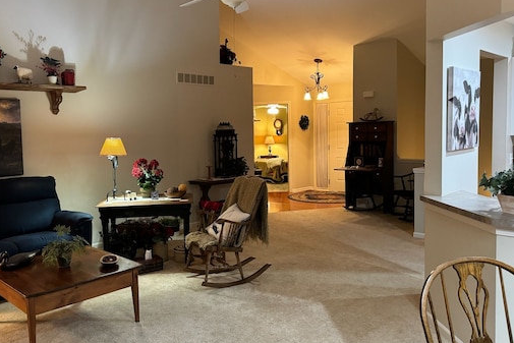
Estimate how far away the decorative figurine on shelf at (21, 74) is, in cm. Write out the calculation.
Edges: (15, 73), (32, 73)
Actual size ≈ 18.7 cm
Size in the image = 32 − 15 = 17 px
Focal length ≈ 420 px
Depth = focal length × actual size ÷ size in the image = 420 × 18.7 ÷ 17 = 462.0 cm
